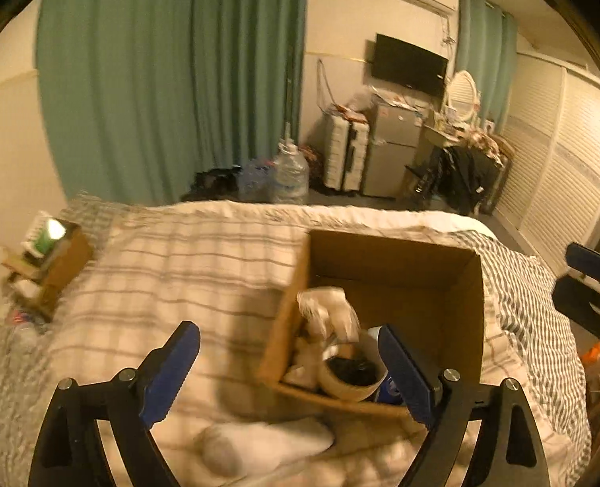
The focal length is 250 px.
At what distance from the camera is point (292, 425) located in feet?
0.715

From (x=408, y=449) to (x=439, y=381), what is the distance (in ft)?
0.820

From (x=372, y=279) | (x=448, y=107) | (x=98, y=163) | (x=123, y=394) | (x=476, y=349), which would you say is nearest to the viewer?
(x=123, y=394)

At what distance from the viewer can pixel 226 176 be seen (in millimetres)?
2070

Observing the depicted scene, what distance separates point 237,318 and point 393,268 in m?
0.223

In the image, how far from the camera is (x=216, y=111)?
1.874 metres

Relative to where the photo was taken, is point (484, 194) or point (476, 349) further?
point (484, 194)

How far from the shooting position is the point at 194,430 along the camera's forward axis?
19.1 centimetres

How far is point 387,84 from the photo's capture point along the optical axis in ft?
5.668

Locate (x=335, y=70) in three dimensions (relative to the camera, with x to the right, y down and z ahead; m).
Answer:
(0.315, -1.475, 1.688)

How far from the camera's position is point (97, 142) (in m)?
0.707

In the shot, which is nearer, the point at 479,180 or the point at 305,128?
the point at 479,180

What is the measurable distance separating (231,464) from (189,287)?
10.12 inches

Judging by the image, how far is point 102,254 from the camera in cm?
38.5

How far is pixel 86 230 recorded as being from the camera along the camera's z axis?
0.432 m

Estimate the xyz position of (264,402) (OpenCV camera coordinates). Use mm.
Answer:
(-42, 191, 249)

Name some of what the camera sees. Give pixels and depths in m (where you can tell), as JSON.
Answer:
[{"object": "water jug", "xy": [292, 177]}, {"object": "open cardboard box", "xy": [473, 304], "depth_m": 0.224}, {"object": "white lace cloth", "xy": [330, 308]}]

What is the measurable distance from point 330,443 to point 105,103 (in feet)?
4.335
